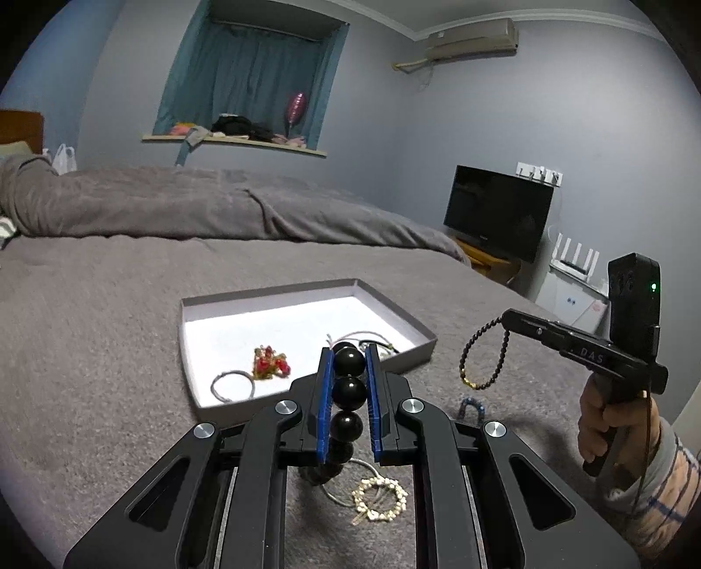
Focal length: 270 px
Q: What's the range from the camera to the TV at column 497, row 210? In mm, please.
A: It's 1389 mm away.
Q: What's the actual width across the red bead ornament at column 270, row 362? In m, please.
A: My estimate is 0.037 m.
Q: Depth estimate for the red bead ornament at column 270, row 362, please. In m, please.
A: It's roughly 0.272 m from the lens.
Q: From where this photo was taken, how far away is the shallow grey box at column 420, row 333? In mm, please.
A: 366 mm from the camera.
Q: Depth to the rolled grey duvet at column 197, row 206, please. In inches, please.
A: It's about 24.6 in away.
